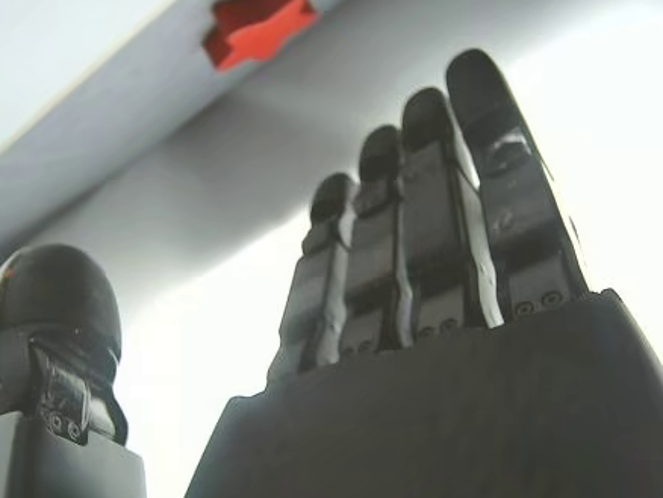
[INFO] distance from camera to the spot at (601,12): 11.3 inches
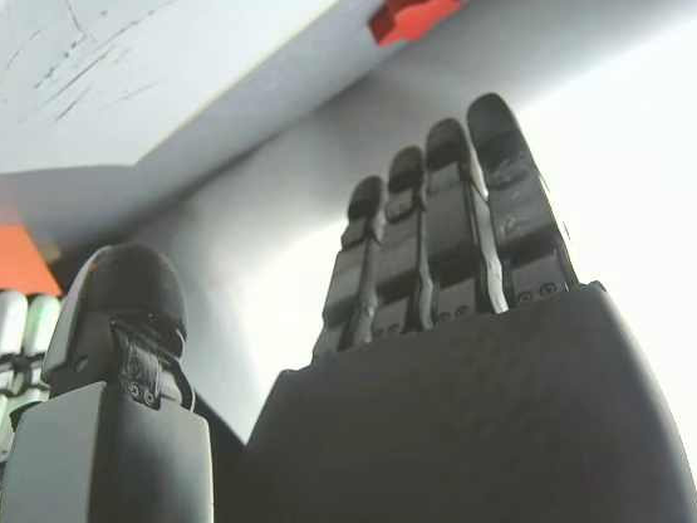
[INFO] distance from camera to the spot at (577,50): 11.5 inches
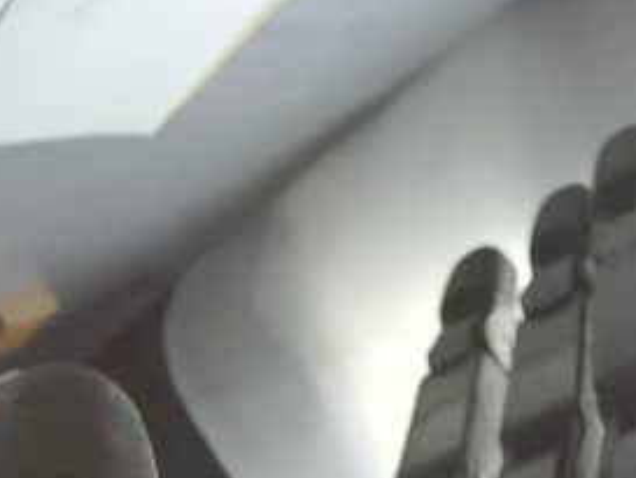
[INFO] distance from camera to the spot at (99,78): 9.4 inches
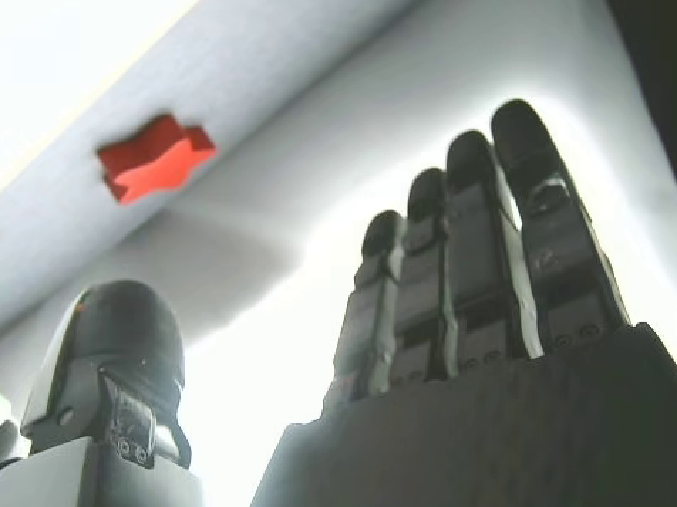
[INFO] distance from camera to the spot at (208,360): 14.6 inches
